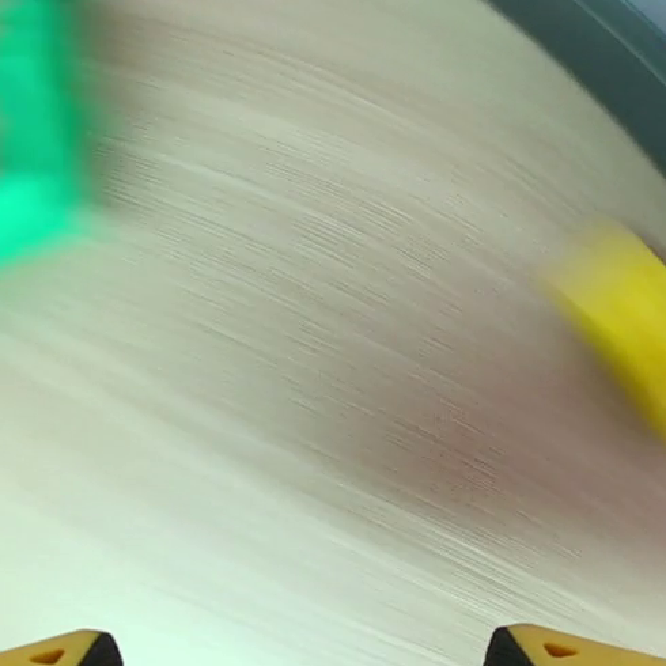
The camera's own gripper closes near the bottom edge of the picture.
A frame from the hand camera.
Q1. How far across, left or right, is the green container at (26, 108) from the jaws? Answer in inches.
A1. left by 3.4

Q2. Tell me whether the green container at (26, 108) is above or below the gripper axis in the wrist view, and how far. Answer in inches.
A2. up by 3.6

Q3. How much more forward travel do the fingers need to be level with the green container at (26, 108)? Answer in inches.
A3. 4.4

